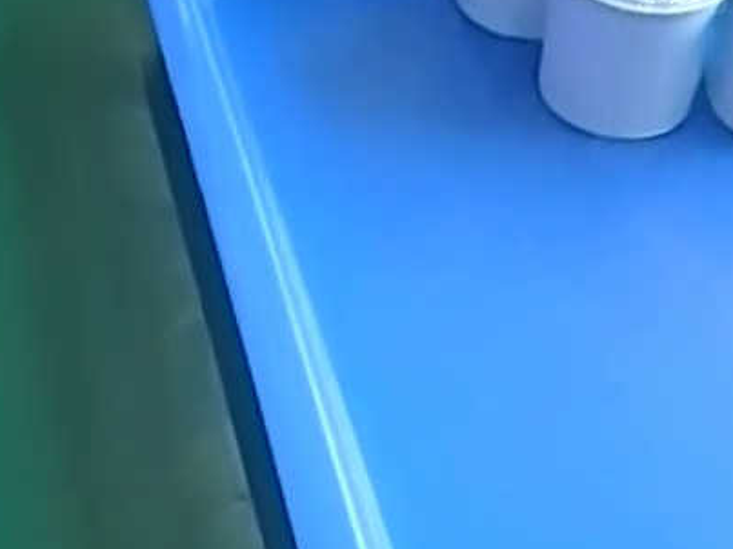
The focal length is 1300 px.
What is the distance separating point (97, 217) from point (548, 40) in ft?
0.509

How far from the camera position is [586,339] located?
46.9cm

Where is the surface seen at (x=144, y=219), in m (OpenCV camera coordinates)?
(-0.064, -0.016, 0.383)

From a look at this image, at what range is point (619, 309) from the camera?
453 millimetres

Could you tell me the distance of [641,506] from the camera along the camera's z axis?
479mm

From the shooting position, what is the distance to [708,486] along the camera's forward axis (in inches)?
18.40

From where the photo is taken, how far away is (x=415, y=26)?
46.9 cm

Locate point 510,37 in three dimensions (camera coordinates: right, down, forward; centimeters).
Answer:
(5.0, -8.2, 44.5)

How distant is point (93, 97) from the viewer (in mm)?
411

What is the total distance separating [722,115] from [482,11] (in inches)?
3.64

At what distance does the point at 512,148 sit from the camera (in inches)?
18.34

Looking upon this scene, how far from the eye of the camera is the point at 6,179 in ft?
1.296

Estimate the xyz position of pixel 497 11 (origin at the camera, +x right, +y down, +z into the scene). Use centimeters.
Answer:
(4.5, -9.0, 44.2)

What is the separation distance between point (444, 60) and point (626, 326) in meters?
0.117

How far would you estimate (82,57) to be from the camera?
0.423 metres

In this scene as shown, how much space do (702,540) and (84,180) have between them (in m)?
0.256
